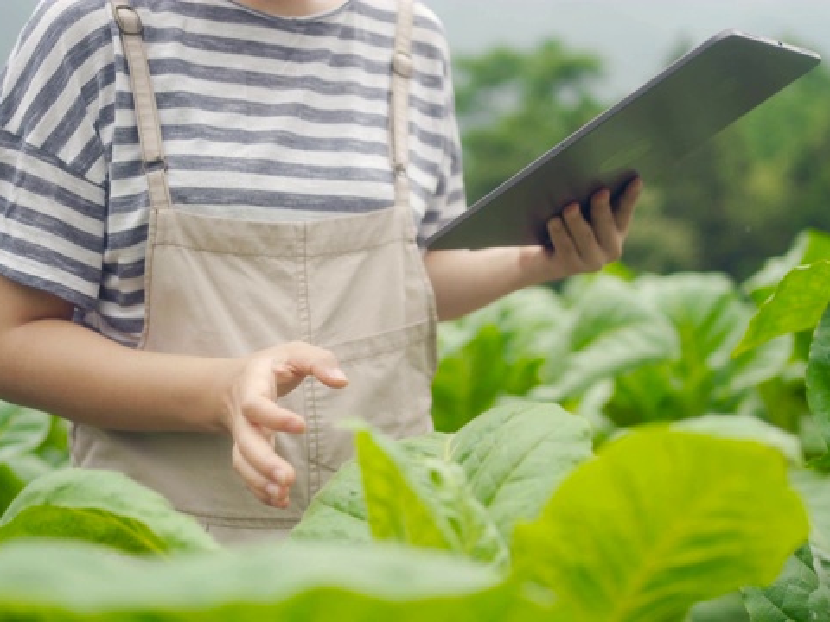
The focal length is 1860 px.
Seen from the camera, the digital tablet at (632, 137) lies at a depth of 3.8 feet.
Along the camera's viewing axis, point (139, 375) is 3.8 feet out.
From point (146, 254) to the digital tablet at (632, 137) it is 1.1 feet.
